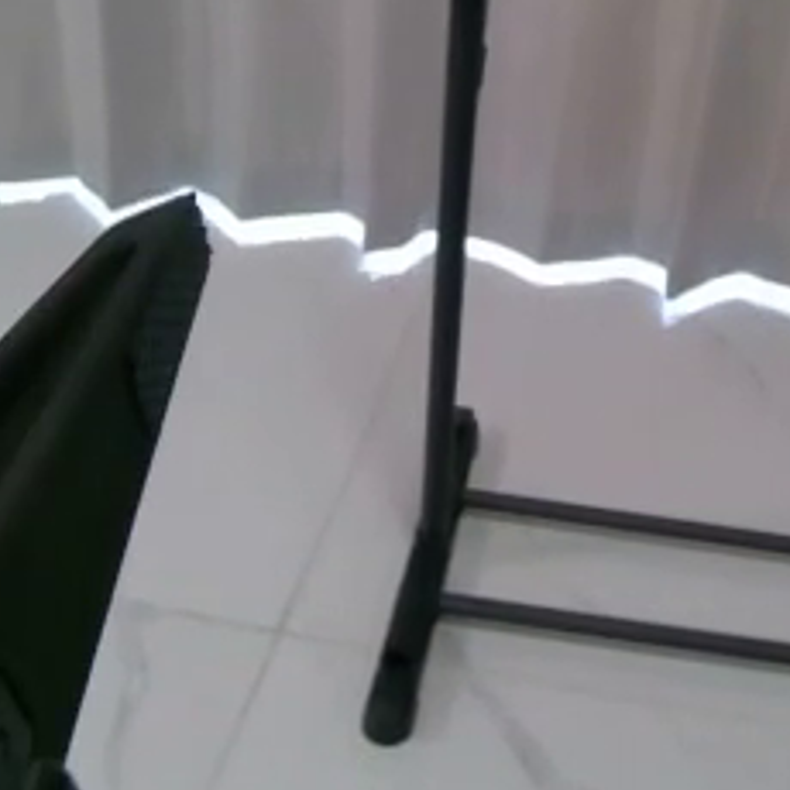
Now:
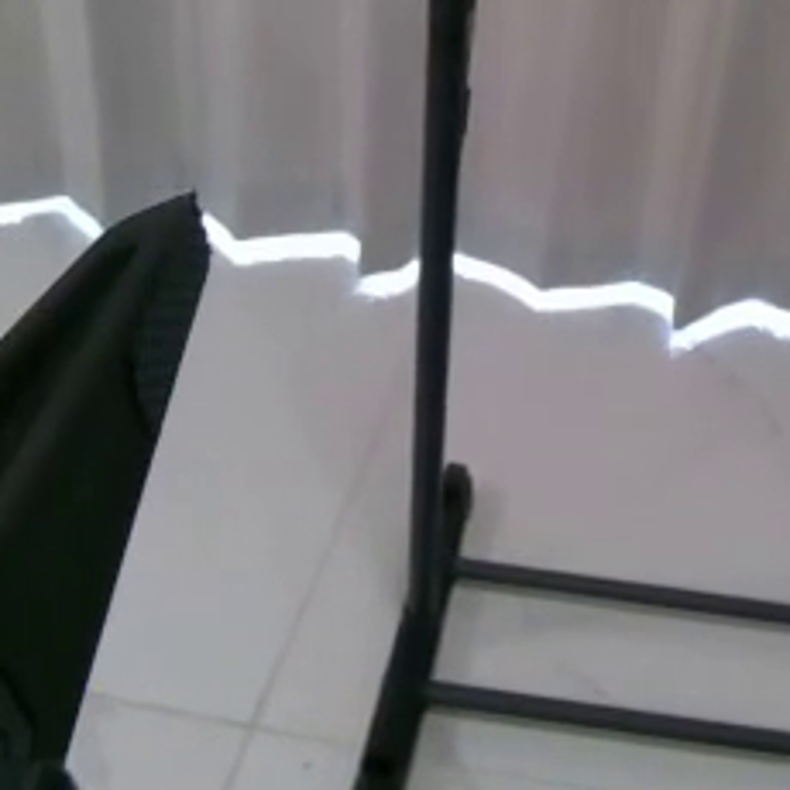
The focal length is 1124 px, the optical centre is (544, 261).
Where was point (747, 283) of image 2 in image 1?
[735, 258]
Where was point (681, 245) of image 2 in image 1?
[674, 223]
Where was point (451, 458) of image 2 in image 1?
[461, 401]
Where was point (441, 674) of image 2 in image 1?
[451, 587]
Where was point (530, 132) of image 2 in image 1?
[530, 108]
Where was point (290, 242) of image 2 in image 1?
[293, 222]
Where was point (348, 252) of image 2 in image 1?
[350, 232]
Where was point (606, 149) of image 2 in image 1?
[601, 125]
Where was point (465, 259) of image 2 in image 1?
[471, 231]
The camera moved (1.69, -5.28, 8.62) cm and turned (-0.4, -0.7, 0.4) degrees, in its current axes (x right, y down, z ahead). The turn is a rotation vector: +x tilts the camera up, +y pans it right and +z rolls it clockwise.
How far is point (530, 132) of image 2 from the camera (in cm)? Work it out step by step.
Match in image 1: (530, 108)
Lens distortion: small
Corrected for the turn = (530, 108) rotated by (0.4, 0.7, -0.4) degrees = (543, 100)
Disparity in y = 100 - 132 = -32 px
Pixels from centre = 100 - 261 = -161 px
Depth = (focal length * move down - pixels from centre * move ahead) / disparity = (1124 * (-5.28) - (-161) * 8.62) / (-32) = (-5934.72 - (-1387.82)) / (-32) = -4546.9 / (-32) = 142.1 cm
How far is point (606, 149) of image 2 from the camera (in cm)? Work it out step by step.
Match in image 1: (601, 125)
Lens distortion: small
Corrected for the turn = (601, 125) rotated by (0.4, 0.7, -0.4) degrees = (614, 116)
Disparity in y = 116 - 149 = -33 px
Pixels from centre = 116 - 261 = -145 px
Depth = (focal length * move down - pixels from centre * move ahead) / disparity = (1124 * (-5.28) - (-145) * 8.62) / (-33) = (-5934.72 - (-1249.9)) / (-33) = -4684.82 / (-33) = 142.0 cm
